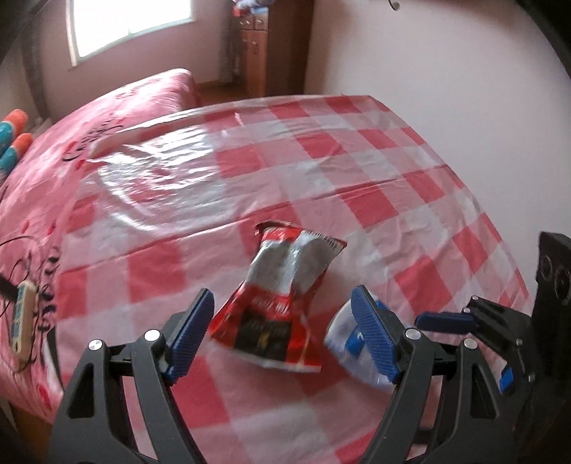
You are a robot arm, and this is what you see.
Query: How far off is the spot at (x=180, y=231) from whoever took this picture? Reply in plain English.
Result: The estimated depth of the spot at (x=180, y=231) from the camera is 19 centimetres.
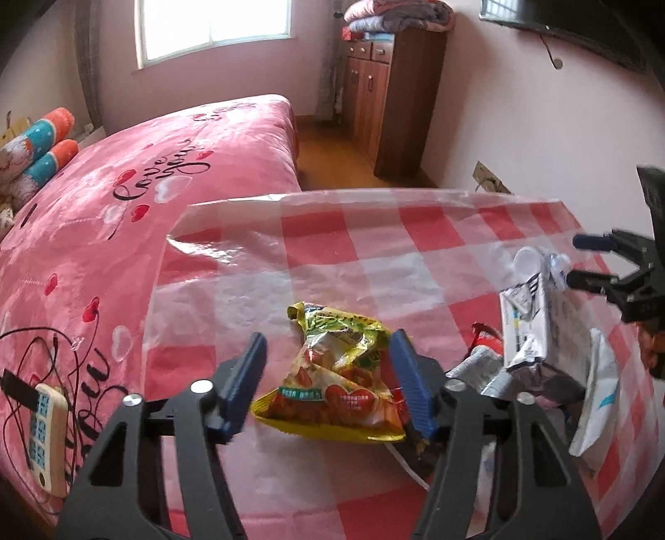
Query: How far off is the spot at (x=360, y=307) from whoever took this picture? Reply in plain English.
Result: The estimated depth of the spot at (x=360, y=307) from the camera is 18 centimetres.
